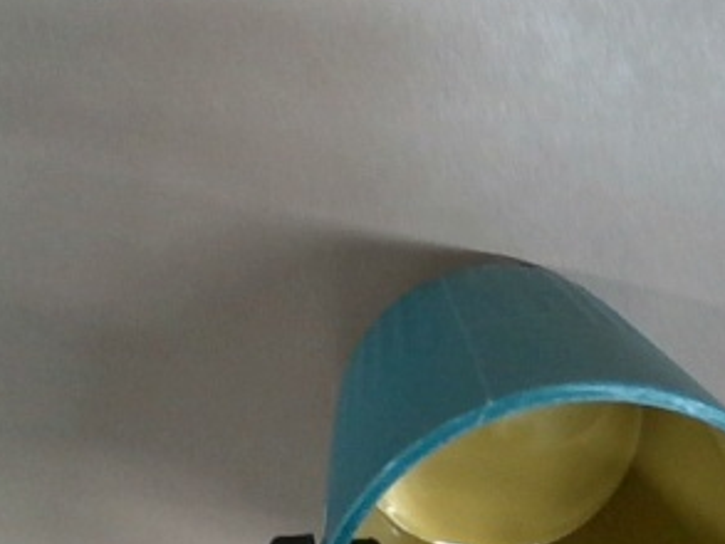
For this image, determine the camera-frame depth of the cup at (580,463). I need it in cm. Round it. I'd estimate 23 cm.
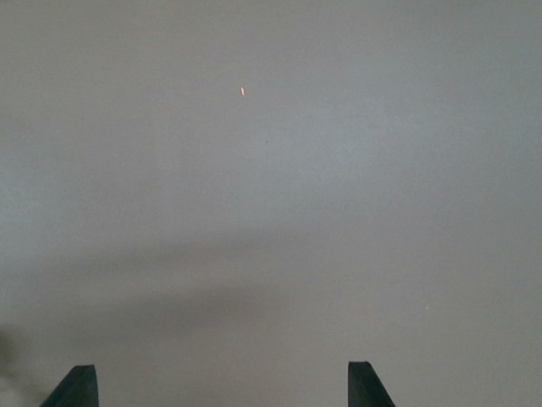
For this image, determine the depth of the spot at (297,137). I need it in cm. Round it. I'd estimate 61 cm.
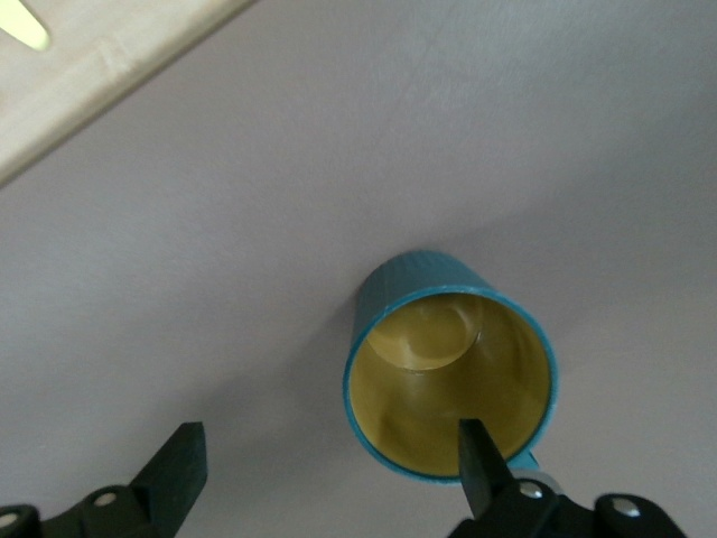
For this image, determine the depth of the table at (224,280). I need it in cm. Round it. I'd estimate 25 cm.
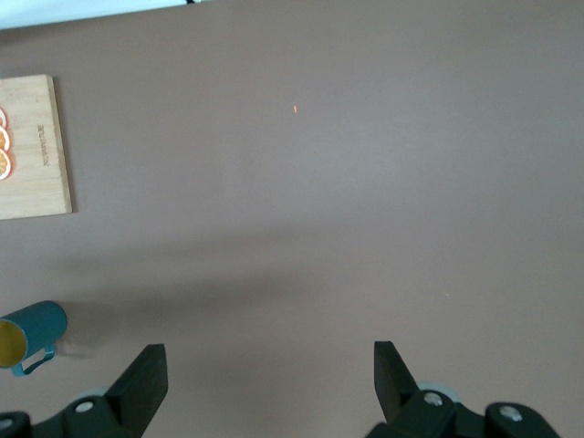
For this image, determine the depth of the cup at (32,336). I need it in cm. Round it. I'd estimate 56 cm.
